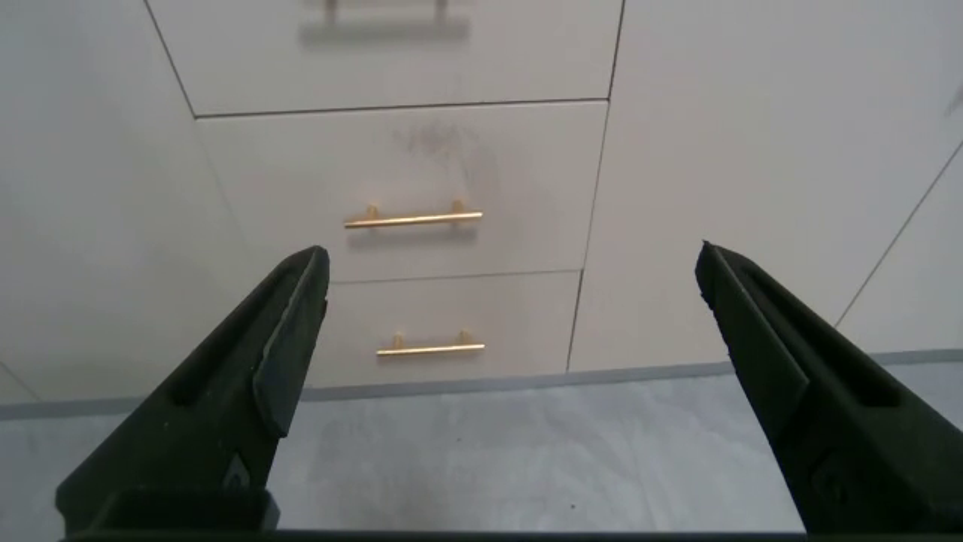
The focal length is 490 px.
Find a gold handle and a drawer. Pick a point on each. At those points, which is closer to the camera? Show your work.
Gold handle: pixel (372, 220), depth ≈ 53.0 cm
Drawer: pixel (292, 54), depth ≈ 42.9 cm
Depths: 42.9 < 53.0
Answer: drawer
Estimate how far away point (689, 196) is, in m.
0.56
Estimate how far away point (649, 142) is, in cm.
50.7
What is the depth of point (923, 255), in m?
0.66
